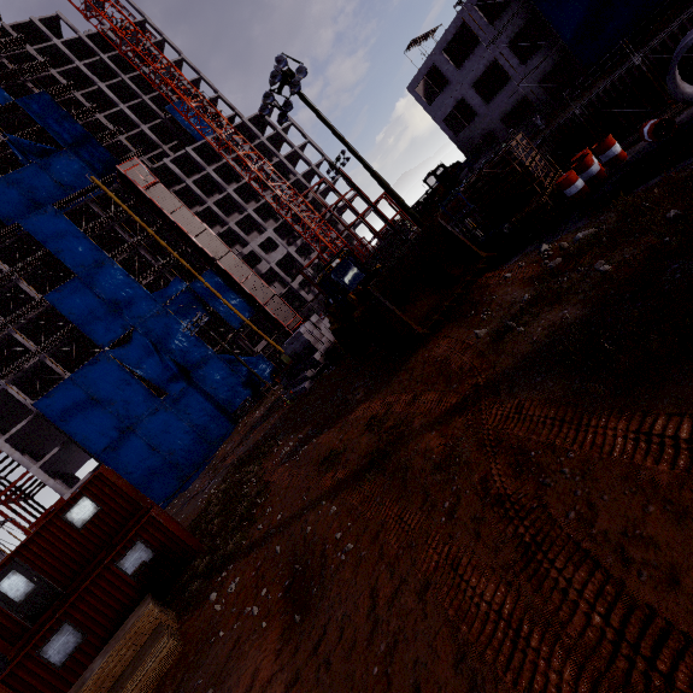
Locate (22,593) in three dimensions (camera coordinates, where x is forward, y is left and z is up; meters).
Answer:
(14.12, 11.76, -8.97)

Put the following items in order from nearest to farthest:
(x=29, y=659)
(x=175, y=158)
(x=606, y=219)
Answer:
(x=606, y=219)
(x=29, y=659)
(x=175, y=158)

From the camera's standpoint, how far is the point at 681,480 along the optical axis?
369cm

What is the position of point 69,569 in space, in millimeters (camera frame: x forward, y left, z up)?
(14910, 10628, -8556)

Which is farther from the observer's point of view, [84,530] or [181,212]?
[181,212]

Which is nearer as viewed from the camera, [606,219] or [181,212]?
[606,219]

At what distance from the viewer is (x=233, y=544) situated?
1238 cm

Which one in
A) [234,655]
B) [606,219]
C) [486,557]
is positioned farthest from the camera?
[606,219]

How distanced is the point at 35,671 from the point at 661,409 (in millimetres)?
17801

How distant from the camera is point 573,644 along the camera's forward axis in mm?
3404

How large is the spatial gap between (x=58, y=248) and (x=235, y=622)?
1878 inches

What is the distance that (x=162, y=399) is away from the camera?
42844 millimetres

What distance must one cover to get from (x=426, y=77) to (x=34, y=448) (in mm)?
62921

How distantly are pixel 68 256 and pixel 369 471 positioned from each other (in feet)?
157

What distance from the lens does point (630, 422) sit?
4.57 meters

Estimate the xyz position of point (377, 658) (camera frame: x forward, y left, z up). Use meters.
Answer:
(4.94, -0.40, -3.99)

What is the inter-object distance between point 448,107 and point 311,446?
123 feet

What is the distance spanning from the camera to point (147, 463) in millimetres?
40436

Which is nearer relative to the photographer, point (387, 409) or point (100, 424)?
point (387, 409)

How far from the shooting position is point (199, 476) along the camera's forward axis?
115ft

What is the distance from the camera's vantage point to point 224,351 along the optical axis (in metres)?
53.2

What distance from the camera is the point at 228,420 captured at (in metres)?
45.4

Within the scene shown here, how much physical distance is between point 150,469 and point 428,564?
4219 cm
